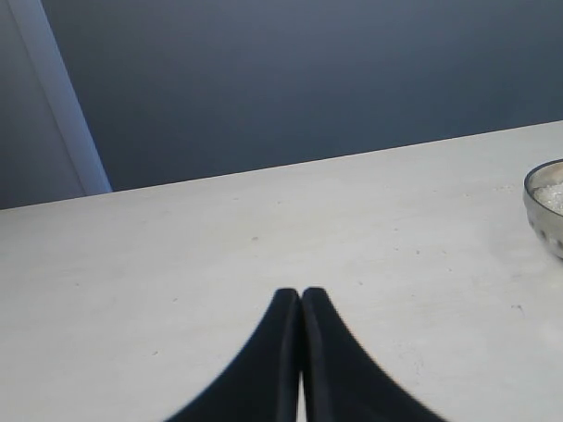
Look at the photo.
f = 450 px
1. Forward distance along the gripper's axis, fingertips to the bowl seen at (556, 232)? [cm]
26.5 cm
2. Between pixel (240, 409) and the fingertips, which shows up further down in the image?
pixel (240, 409)
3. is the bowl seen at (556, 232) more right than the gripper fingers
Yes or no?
yes
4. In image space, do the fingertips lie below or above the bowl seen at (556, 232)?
below
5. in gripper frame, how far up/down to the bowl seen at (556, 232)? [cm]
down: 9.4 cm
